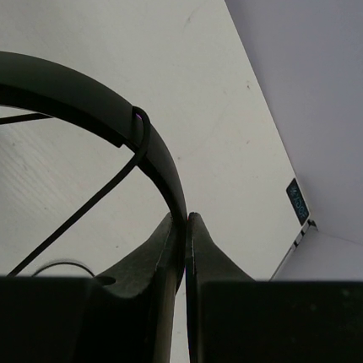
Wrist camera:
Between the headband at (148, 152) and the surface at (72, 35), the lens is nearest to the headband at (148, 152).
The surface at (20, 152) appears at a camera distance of 30.6 cm.
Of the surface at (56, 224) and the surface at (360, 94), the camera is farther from the surface at (360, 94).
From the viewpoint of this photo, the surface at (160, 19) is 36.8 cm away.
